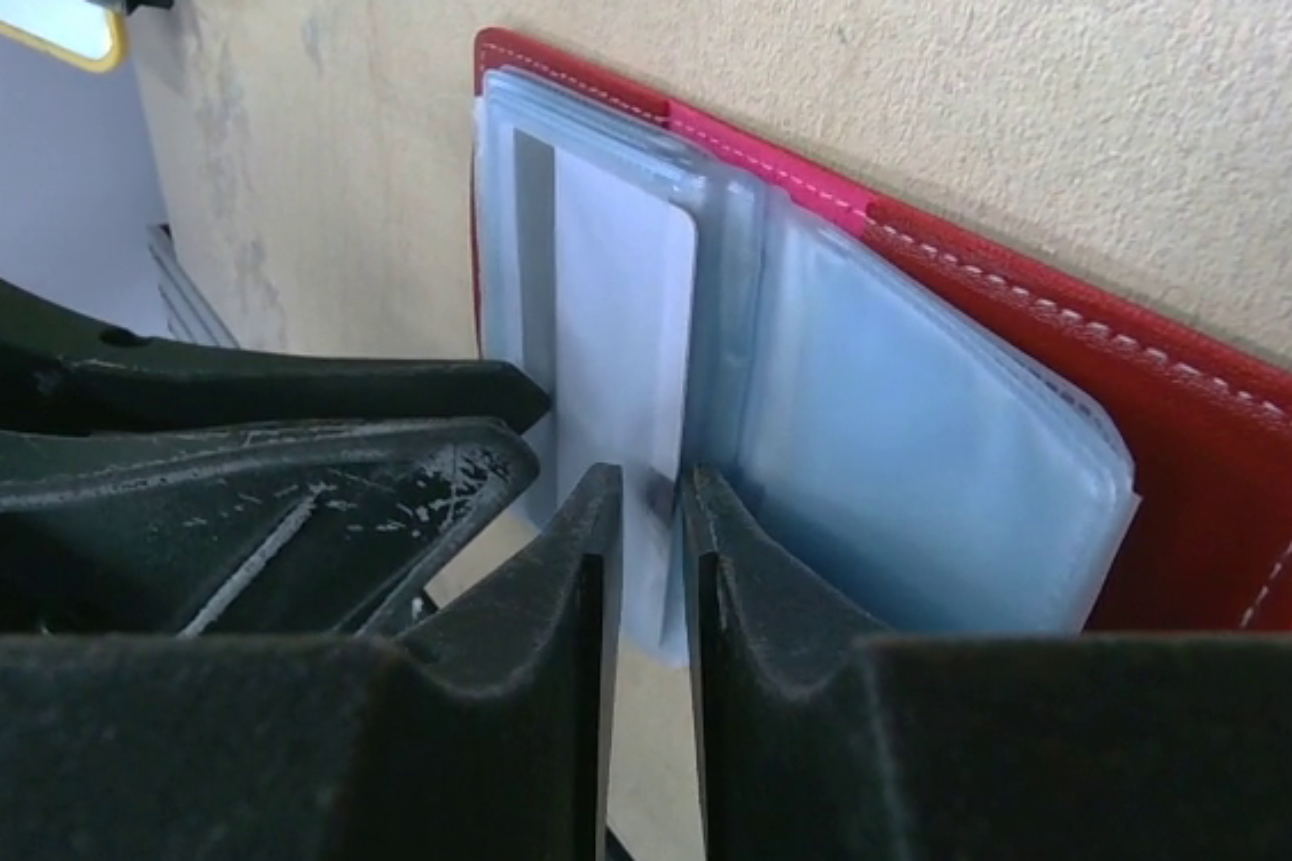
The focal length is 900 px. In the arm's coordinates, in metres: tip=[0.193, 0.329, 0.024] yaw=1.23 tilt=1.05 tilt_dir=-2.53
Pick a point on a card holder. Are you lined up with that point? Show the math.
Card holder: pixel (1256, 459)
Spot straight below the gripper: (655, 479)
Error right in the picture ~ 0.081 m
Error up in the picture ~ 0.033 m
Picture right, in the arm's axes = (cos(yaw), sin(yaw)) = (cos(1.23), sin(1.23)) = (0.334, 0.942)
Picture up, in the arm's axes = (-sin(yaw), cos(yaw)) = (-0.942, 0.334)
Move = error right * picture right + error up * picture up = 0.081 * (0.334, 0.942) + 0.033 * (-0.942, 0.334) = (-0.004, 0.087) m
Goal = tip + move = (0.193, 0.329) + (-0.004, 0.087) = (0.189, 0.416) m
Length of the move = sqrt((-0.004)**2 + 0.087**2) = 0.087 m
Lined up (within 0.02 m)? 0.087 >= 0.02, so no
